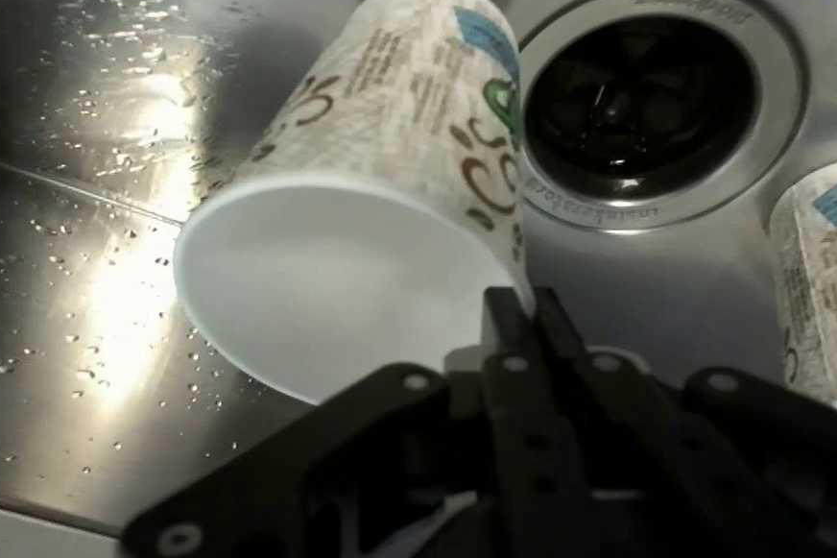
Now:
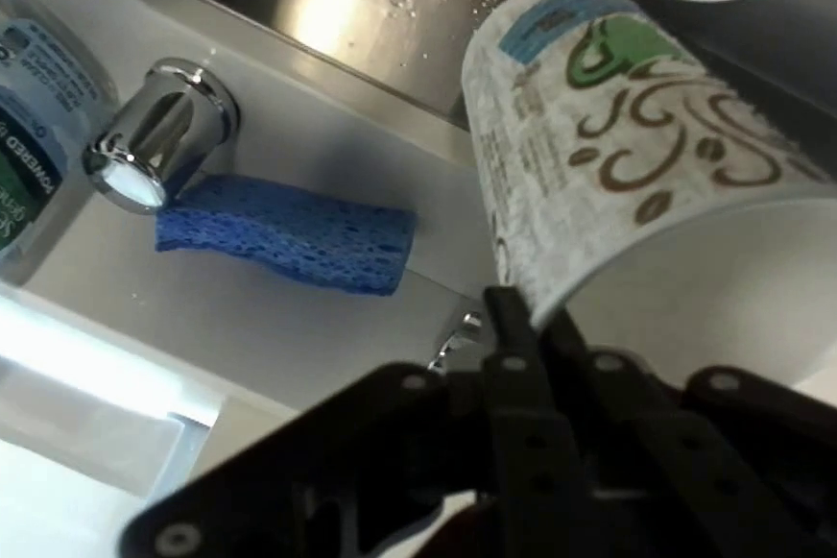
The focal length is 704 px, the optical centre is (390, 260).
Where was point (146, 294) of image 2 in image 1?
out of view
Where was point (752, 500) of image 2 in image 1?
on the gripper
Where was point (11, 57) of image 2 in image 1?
out of view
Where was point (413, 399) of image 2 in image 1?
on the gripper
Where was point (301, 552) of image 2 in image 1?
on the gripper
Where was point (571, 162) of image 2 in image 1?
moved
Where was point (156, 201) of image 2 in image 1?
out of view
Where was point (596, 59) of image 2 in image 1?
moved
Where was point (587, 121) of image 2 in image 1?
moved
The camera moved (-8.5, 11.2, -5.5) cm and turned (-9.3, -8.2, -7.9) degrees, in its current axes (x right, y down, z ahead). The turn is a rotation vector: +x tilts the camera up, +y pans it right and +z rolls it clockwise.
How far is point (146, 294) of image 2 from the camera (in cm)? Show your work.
In image 1: out of view, so can't triangulate
Depth ≈ 34.9 cm
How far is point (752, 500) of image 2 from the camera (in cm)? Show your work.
In image 1: it moves with the camera, so can't triangulate
Depth ≈ 8.5 cm
